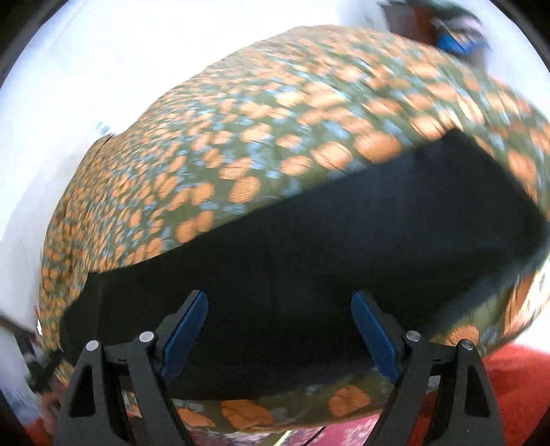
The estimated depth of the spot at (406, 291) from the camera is 11 centimeters.
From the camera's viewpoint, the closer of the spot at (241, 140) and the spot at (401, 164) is the spot at (401, 164).
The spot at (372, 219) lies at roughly 14 centimeters from the camera.
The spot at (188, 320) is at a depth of 8 centimeters.
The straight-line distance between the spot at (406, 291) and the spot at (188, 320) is 12 centimeters.
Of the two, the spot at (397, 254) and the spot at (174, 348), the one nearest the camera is the spot at (174, 348).
